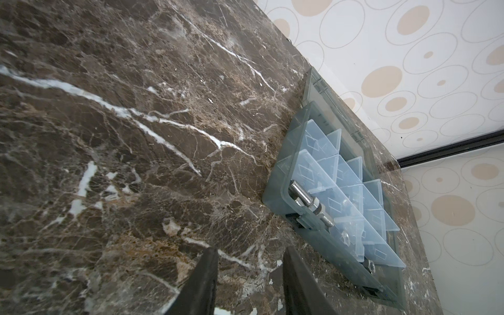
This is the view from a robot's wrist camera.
how much left or right till im lined up with the smoky-grey organizer box at (x=326, y=159)
(Unit: centimetres)

13.2 centimeters to the right

Suppose you drive the end effector forward by 50 centimeters. Would you still come up short of the smoky-grey organizer box at (x=326, y=159)? True or false?

false

